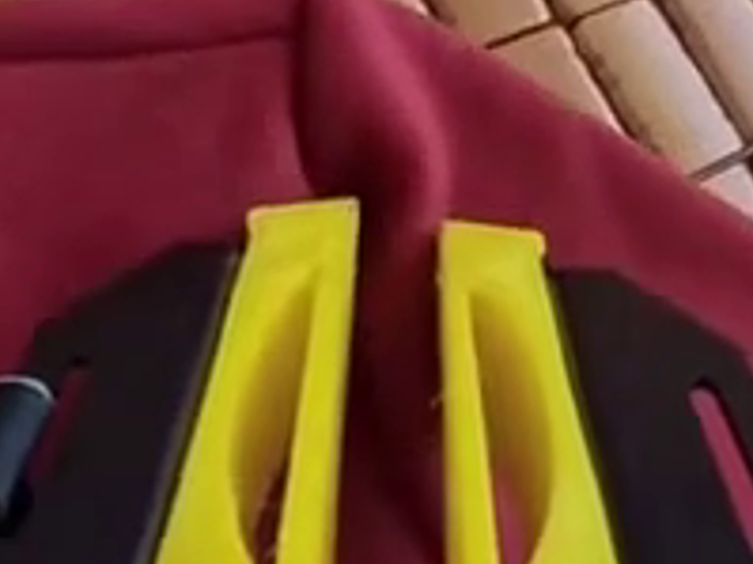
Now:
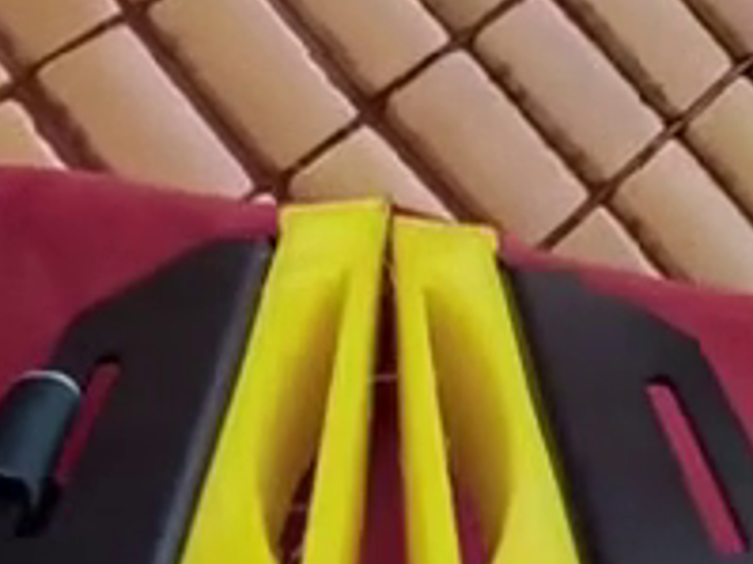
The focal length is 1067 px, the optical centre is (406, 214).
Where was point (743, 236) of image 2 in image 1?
out of view
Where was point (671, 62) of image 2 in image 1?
out of view
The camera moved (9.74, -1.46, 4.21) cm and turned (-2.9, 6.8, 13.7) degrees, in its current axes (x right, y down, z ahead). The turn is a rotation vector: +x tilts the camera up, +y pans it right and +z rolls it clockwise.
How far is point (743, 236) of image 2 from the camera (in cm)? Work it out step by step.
In image 1: out of view, so can't triangulate
Estimated depth ~ 18.9 cm
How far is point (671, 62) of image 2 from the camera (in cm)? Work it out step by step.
In image 1: out of view, so can't triangulate
Estimated depth ~ 19.7 cm
